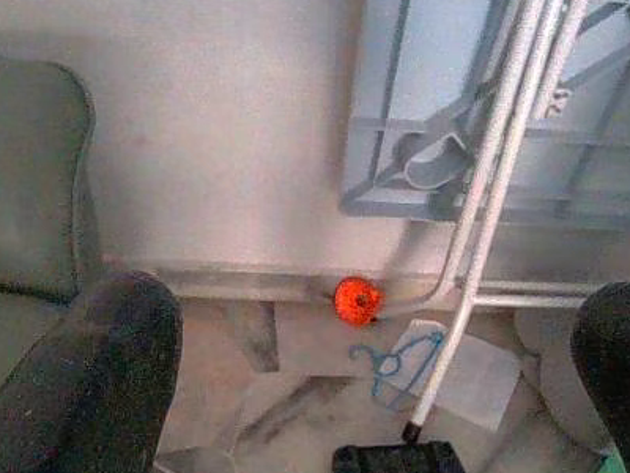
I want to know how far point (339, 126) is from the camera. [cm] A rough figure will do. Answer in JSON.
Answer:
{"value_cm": 104}
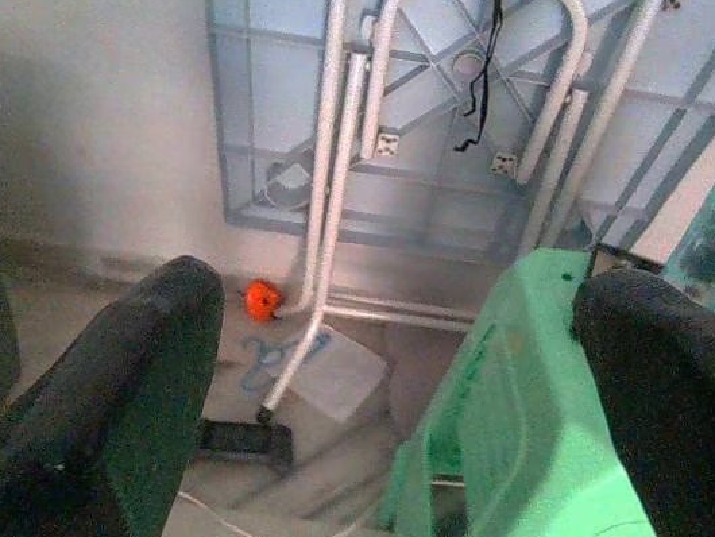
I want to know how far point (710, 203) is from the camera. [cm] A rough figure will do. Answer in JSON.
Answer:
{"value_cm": 35}
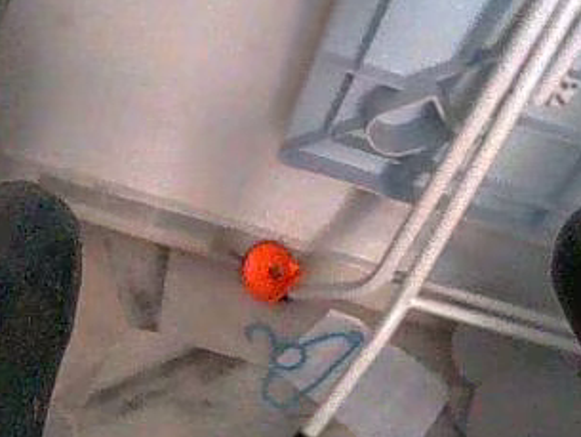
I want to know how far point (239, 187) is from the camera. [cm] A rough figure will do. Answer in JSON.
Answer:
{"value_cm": 117}
